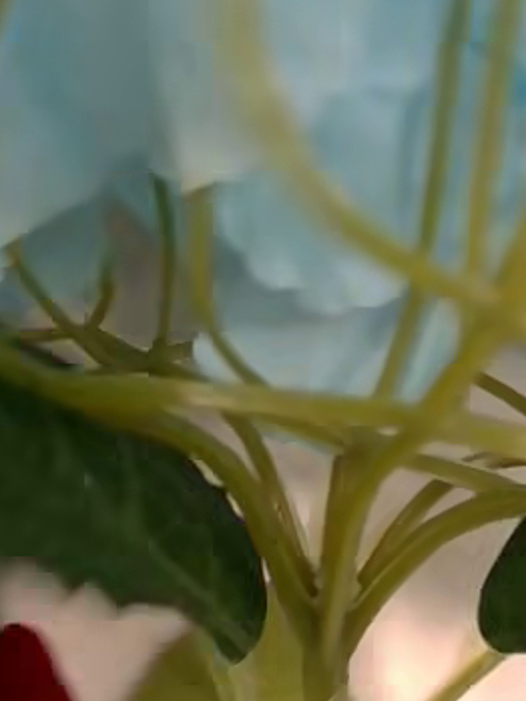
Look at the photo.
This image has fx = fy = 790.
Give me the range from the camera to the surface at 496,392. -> Somewhere near 9.6 centimeters.
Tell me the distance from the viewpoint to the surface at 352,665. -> The depth is 11.3 centimeters.
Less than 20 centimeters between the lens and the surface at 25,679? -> Yes.
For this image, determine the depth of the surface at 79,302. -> The camera is 10.4 centimeters from the surface at 79,302.
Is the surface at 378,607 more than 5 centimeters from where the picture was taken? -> Yes.
